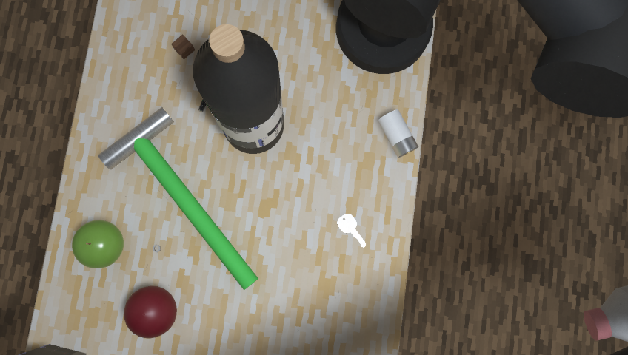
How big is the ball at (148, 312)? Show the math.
True span: about 6.4 cm
Endpoints: (131, 330), (169, 293)
Span in the image = sqrt((169 - 131)^2 + (330 - 293)^2) = 53 px
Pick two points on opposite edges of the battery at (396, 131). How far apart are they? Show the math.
True span: about 6.1 cm
Endpoints: (387, 114), (408, 152)
Span in the image = sqrt((408 - 387)^2 + (152 - 114)^2) = 43 px
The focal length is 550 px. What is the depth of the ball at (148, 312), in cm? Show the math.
Depth = focal length * true span / span in the image = 550 * 6.4 / 53 = 66.4 cm
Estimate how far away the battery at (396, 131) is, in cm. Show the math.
Depth = focal length * true span / span in the image = 550 * 6.1 / 43 = 78.0 cm
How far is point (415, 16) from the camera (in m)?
0.624
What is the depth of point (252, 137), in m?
0.683
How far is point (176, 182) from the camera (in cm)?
75.8
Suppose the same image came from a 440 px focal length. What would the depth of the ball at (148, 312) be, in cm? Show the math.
Depth = focal length * true span / span in the image = 440 * 6.4 / 53 = 53.1 cm
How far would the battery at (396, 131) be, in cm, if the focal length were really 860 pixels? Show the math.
Depth = focal length * true span / span in the image = 860 * 6.1 / 43 = 122.0 cm
